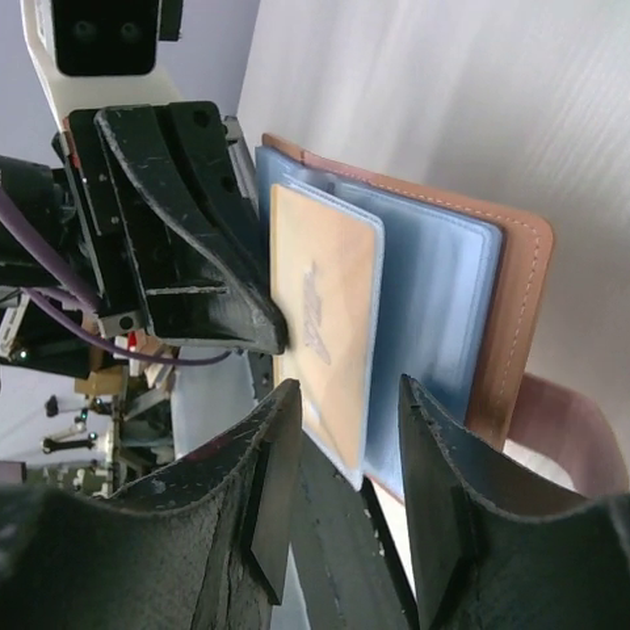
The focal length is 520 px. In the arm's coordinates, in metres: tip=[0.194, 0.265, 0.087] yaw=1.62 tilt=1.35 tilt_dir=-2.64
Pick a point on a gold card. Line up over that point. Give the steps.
Gold card: pixel (327, 243)
Going straight down, the gripper lands at: (362, 389)
Error right in the picture ≈ 0.002 m
Error up in the picture ≈ 0.042 m
Picture right, in the arm's axes = (cos(yaw), sin(yaw)) = (cos(1.62), sin(1.62)) = (-0.049, 0.999)
Picture up, in the arm's axes = (-sin(yaw), cos(yaw)) = (-0.999, -0.049)
Move = error right × picture right + error up × picture up = 0.002 × (-0.049, 0.999) + 0.042 × (-0.999, -0.049) = (-0.042, 0.000) m
Goal = tip + move = (0.194, 0.265) + (-0.042, 0.000) = (0.152, 0.265) m
Length of the move = √((-0.042)² + 0.000²) = 0.042 m
Lined up before the move (within 0.02 m)? 0.042 ≥ 0.02, so no
